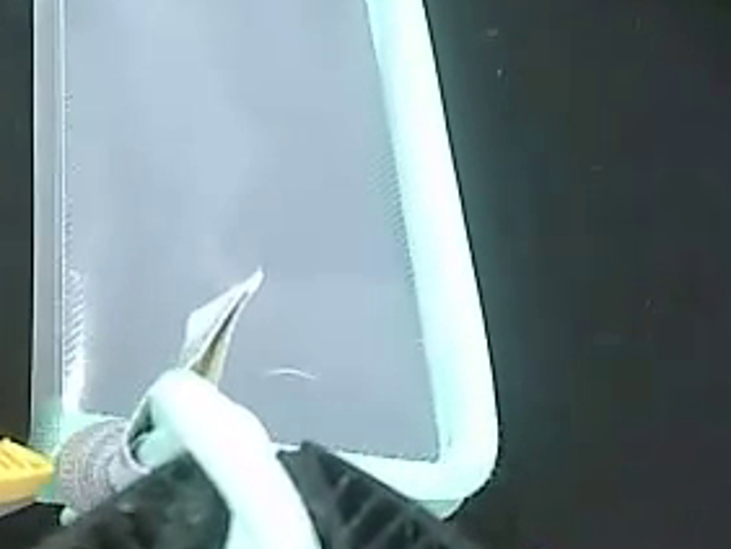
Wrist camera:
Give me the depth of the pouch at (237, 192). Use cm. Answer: Depth: 35.7 cm.
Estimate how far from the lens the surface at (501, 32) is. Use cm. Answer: The surface at (501, 32) sits about 41.3 cm away.
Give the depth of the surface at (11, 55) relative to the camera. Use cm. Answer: 35.1 cm.
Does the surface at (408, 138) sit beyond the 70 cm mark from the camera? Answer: no
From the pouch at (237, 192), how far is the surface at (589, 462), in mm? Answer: The distance is about 135 mm.
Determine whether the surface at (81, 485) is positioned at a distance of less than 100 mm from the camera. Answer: no
